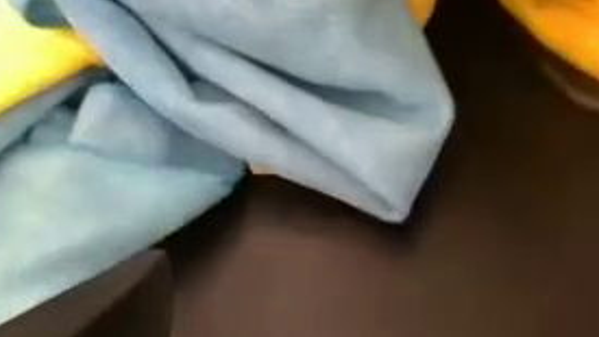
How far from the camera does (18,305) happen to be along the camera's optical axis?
262 millimetres

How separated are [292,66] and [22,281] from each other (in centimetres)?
12.8

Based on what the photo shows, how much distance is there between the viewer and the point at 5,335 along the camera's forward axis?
2.97 inches

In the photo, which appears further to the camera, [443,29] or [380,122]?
[443,29]

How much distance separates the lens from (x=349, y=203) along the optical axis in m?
0.302

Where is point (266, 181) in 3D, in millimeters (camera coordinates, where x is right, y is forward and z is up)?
(-14, 315, -6)

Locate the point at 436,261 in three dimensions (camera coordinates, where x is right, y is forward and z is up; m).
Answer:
(0.056, 0.284, -0.038)

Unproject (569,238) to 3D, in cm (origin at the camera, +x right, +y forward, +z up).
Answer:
(10.9, 27.8, -2.8)

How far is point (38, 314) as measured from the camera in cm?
8.1

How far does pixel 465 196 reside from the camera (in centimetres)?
29.5

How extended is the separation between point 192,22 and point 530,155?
150 millimetres

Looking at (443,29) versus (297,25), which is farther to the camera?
(443,29)

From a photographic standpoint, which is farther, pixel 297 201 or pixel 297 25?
pixel 297 201

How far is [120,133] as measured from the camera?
0.935 feet

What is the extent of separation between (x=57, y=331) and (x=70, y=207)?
203mm

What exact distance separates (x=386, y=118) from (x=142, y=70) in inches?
3.72

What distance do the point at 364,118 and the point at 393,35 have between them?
0.034 m

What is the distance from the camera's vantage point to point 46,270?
26.5 cm

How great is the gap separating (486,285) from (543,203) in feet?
0.142

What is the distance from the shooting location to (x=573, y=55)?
0.958ft

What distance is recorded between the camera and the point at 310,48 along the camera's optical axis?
267 millimetres
